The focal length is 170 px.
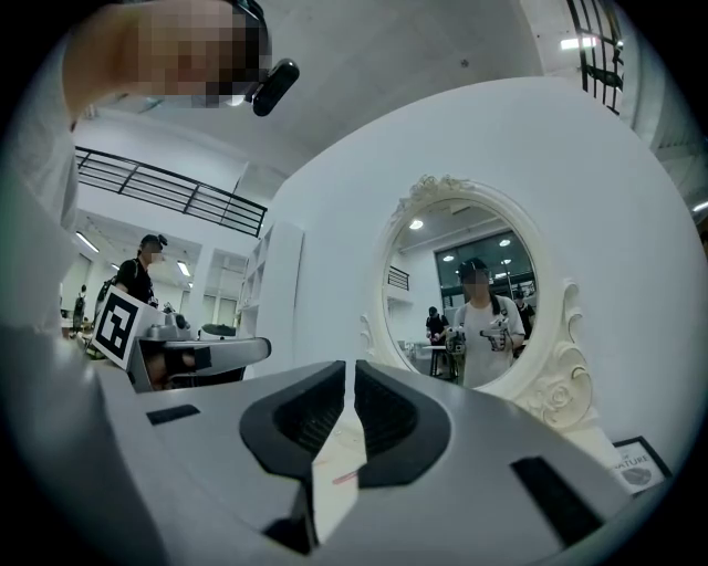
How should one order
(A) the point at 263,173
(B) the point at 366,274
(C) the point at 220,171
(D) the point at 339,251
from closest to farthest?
(B) the point at 366,274, (D) the point at 339,251, (C) the point at 220,171, (A) the point at 263,173

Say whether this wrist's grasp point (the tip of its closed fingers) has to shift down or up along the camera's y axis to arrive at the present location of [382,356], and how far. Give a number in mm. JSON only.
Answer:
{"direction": "down", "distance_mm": 189}

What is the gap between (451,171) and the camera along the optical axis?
0.459 metres

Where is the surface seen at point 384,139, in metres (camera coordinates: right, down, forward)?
(0.163, -0.812, 0.794)

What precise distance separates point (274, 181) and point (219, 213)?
220.0 cm

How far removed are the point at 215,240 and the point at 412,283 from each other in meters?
3.253

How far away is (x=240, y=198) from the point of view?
9.623 feet

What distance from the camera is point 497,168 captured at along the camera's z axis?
350mm

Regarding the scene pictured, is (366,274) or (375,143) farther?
(375,143)

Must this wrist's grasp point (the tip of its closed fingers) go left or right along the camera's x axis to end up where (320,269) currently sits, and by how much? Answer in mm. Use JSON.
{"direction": "left", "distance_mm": 203}

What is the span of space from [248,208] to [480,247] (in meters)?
4.007

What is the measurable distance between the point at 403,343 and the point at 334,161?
1.421 meters

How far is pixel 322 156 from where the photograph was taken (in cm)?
151.7

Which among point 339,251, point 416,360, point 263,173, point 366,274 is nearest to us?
point 416,360

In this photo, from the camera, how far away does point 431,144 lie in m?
0.542

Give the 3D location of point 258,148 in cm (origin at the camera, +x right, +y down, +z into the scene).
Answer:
(-251.8, -338.0, 327.1)

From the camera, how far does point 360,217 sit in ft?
2.560

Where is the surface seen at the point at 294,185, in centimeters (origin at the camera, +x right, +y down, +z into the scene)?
(-82.8, -127.9, 200.2)

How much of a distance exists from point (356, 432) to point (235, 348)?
0.441 m

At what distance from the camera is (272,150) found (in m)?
3.456

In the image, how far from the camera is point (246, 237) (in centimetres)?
272.8

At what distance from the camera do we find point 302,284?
3.575 feet

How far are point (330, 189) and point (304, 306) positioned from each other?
2.752 ft

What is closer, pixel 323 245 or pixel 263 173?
pixel 323 245

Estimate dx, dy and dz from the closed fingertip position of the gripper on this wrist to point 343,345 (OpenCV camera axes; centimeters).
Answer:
(-4.8, 22.8, 58.0)

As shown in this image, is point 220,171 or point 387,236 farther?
point 220,171

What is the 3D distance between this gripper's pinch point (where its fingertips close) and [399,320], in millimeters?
475
